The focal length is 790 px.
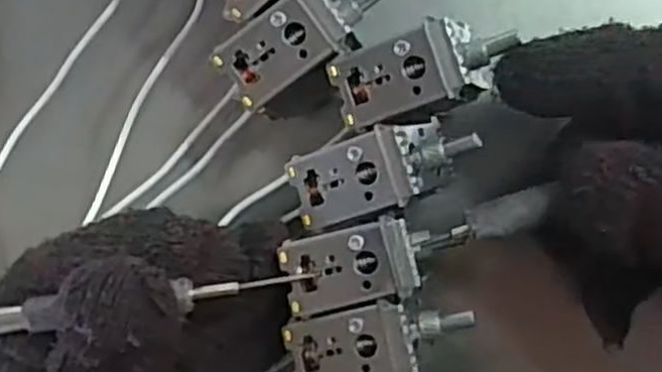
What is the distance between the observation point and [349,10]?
0.791 ft

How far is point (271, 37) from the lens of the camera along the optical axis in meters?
0.231

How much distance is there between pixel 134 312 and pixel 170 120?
0.342 feet

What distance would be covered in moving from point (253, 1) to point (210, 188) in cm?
8.7

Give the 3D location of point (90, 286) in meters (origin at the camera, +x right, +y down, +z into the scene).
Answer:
(-0.061, 0.026, 0.206)

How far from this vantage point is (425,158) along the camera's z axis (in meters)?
0.231

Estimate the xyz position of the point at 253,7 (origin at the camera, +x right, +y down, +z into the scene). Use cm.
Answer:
(-2.3, -5.2, 23.3)

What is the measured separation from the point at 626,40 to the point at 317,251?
0.105 m

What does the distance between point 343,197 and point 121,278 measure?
0.065 meters

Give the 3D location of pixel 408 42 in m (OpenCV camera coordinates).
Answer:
(0.022, -0.041, 0.223)

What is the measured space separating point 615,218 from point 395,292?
65mm

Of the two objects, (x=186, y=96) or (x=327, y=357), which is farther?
(x=186, y=96)

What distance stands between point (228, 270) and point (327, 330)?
3.4cm

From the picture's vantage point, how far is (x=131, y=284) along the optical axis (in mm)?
207

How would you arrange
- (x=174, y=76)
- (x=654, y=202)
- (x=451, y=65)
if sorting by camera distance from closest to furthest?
1. (x=654, y=202)
2. (x=451, y=65)
3. (x=174, y=76)

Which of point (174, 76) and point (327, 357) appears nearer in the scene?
point (327, 357)

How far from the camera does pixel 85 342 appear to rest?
20.4cm

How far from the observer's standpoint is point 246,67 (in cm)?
23.5

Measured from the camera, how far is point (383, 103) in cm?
22.7

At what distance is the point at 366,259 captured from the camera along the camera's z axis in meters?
0.230

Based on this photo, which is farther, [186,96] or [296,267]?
[186,96]

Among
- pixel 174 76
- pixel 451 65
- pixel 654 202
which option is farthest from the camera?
pixel 174 76

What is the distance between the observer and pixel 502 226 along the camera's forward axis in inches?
8.80
